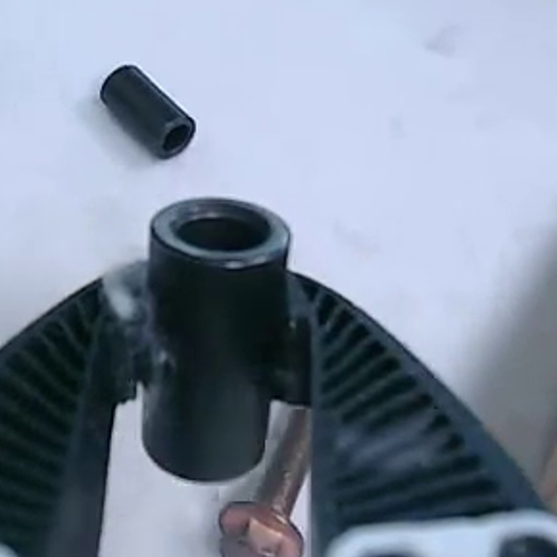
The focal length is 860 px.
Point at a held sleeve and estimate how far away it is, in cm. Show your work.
Pixel: (217, 317)
Edges: (214, 481), (220, 199)
Apparent size = √((220 - 214)² + (481 - 199)²) = 282 px
Actual size ≈ 4.1 cm
Depth = focal length · actual size / apparent size = 860 · 4.1 / 282 = 12.5 cm
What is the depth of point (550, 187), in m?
0.298
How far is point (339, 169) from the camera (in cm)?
29.2
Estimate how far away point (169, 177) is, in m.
0.281
